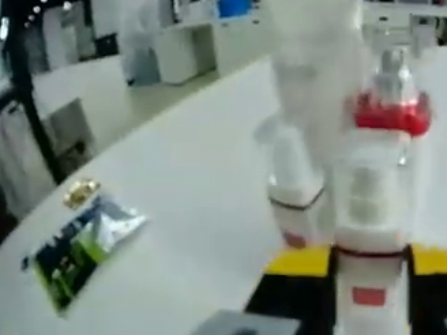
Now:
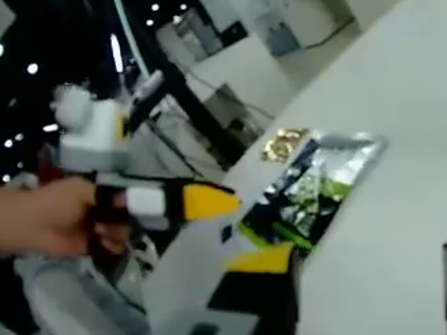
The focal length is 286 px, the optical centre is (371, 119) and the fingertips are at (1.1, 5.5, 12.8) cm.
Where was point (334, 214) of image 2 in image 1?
[91, 275]
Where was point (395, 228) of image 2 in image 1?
[128, 303]
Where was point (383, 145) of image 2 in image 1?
[143, 223]
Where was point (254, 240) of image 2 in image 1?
[40, 277]
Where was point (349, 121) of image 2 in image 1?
[129, 190]
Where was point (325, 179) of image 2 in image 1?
[94, 239]
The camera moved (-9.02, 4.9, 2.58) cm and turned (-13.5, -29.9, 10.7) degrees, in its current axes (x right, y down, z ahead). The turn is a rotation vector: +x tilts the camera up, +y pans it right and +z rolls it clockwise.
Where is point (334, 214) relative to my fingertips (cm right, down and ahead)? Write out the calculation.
In image 1: (91, 275)
Lens distortion: too large to triangulate
Estimated depth ≈ 24.0 cm
Right of the camera ≈ -3.2 cm
Down from the camera ≈ 8.4 cm
From the fingertips = (right, down, depth) − fingertips = (-3.2, 8.4, 24.0) − (1.1, 5.5, 12.8) = (-4.3, 2.9, 11.2) cm
Between the fingers? no
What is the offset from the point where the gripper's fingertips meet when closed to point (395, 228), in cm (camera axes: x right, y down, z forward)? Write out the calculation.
In image 1: (128, 303)
Lens distortion: too large to triangulate
Estimated depth ≈ 20.6 cm
Right of the camera ≈ 1.9 cm
Down from the camera ≈ 8.3 cm
From the fingertips = (right, down, depth) − fingertips = (1.9, 8.3, 20.6) − (1.1, 5.5, 12.8) = (0.8, 2.8, 7.8) cm
Between the fingers? no
